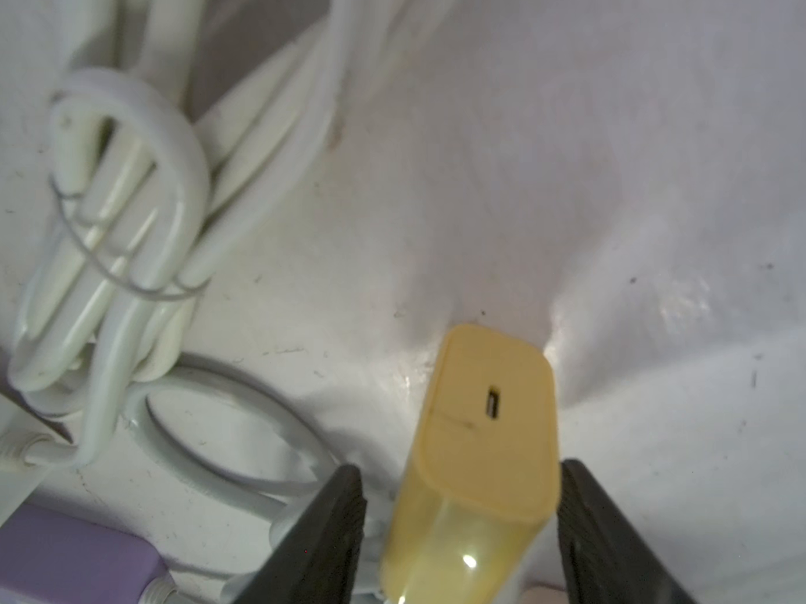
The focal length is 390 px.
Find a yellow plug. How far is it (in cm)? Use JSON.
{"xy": [480, 485], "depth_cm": 6.6}
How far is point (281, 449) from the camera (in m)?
0.141
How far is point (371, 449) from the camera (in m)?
0.130
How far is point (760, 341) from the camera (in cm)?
8.6
